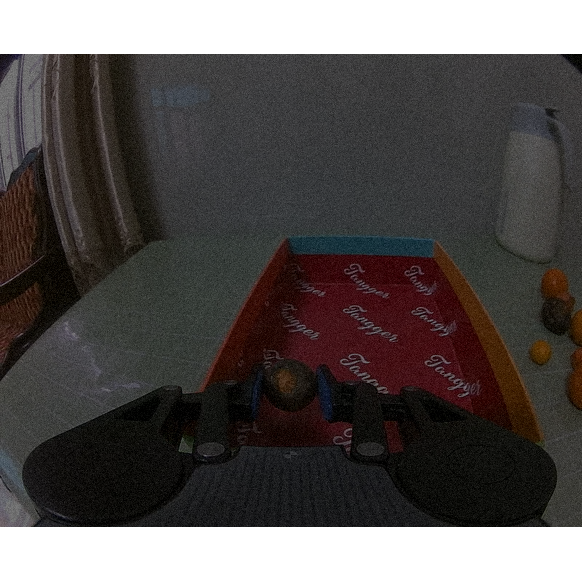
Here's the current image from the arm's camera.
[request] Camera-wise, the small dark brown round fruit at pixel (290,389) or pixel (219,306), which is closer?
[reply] the small dark brown round fruit at pixel (290,389)
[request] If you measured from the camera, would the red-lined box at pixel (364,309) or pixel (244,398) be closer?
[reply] pixel (244,398)
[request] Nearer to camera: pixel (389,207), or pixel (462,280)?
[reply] pixel (462,280)
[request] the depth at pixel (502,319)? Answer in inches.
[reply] roughly 8.5 inches
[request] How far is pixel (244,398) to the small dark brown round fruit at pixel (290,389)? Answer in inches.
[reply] roughly 1.1 inches
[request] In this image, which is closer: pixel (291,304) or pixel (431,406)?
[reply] pixel (431,406)
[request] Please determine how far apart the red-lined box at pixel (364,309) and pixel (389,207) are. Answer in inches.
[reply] roughly 11.0 inches
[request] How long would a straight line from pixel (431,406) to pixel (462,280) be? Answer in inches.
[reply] roughly 5.6 inches
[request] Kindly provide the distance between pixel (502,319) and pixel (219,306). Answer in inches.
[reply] roughly 11.8 inches
